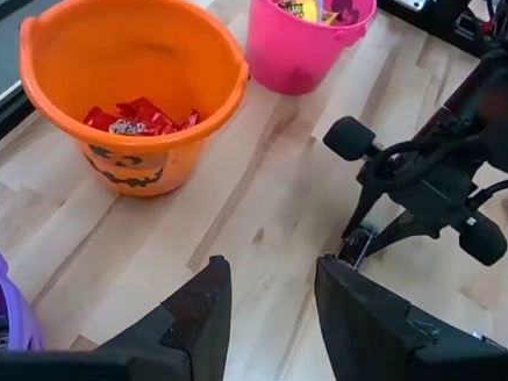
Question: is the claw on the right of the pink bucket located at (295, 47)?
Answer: No

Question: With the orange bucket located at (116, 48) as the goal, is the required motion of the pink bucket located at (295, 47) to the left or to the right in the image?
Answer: Left

